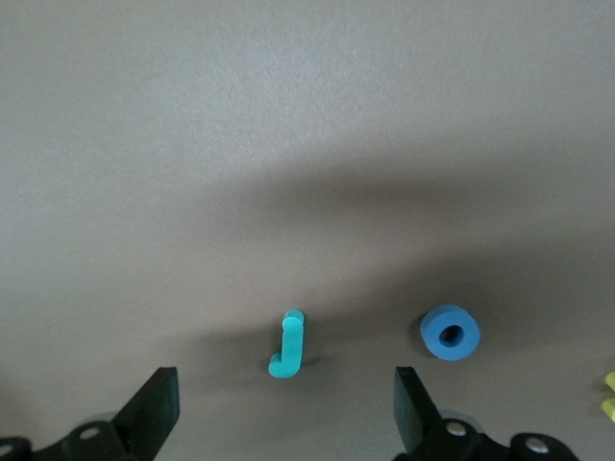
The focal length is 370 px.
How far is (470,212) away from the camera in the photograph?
0.16 meters

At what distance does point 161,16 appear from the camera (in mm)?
151

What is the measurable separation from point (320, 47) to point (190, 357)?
0.16 m

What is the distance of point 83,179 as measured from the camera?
17.0 cm

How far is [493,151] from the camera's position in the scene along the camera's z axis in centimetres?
15.6

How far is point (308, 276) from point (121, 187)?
0.10 metres

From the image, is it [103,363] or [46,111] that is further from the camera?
[103,363]

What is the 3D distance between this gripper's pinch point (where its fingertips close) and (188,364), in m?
0.06

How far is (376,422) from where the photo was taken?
19.0cm

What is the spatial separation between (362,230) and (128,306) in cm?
12.1

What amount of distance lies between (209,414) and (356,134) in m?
0.16

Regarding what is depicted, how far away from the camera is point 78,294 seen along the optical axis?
184 mm

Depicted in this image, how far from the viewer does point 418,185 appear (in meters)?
0.16

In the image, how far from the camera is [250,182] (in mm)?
166

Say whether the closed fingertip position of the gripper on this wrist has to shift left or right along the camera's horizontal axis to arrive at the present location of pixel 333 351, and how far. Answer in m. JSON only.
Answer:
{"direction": "right", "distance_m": 0.022}

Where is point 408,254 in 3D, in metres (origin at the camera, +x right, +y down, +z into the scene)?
(0.045, 0.009, 0.169)

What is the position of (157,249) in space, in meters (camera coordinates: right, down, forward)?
(-0.073, 0.007, 0.176)

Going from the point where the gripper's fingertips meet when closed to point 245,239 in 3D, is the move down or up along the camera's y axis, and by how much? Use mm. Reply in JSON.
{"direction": "up", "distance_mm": 60}

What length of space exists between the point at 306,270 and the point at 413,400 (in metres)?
0.07

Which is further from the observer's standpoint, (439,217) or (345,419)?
(345,419)

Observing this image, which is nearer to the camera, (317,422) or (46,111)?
(46,111)

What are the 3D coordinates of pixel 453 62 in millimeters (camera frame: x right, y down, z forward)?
(57, -69, 149)

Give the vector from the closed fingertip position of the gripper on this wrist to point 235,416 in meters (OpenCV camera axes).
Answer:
(-0.029, 0.034, 0.031)

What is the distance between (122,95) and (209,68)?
0.133 feet

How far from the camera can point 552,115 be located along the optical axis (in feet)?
0.50
